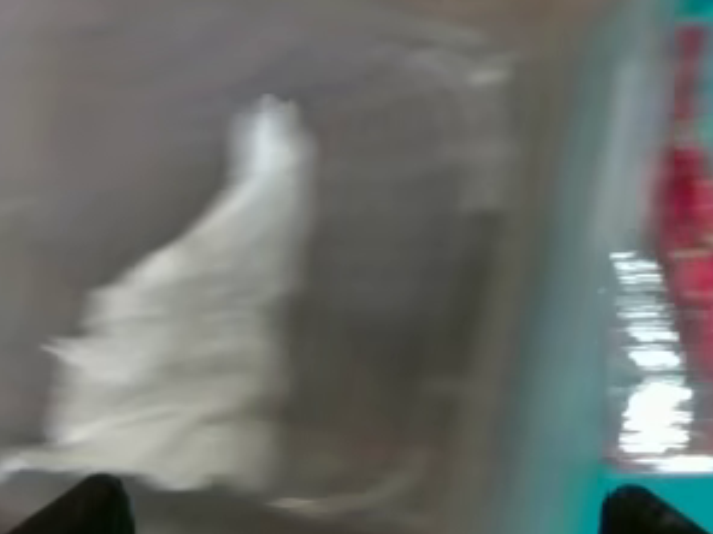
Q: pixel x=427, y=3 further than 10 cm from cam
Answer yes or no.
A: Yes
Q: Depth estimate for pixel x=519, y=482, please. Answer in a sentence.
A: I'd say 24.3 cm.
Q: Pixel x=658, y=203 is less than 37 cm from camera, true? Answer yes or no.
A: Yes
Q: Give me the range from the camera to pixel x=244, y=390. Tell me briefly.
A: 25.3 cm, roughly.
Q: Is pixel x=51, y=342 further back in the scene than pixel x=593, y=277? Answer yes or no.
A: Yes
